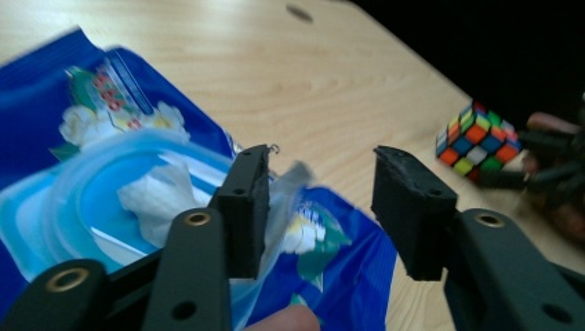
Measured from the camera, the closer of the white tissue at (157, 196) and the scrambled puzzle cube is the white tissue.
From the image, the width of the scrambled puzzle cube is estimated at 2.8 in.
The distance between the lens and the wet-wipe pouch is 5.1 in.
